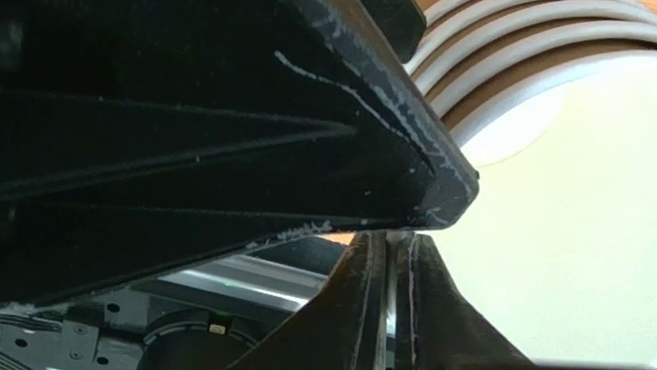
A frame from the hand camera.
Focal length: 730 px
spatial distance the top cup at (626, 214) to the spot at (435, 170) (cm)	8.3
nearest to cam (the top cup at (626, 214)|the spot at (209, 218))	spot at (209, 218)
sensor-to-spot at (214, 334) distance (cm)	35.0
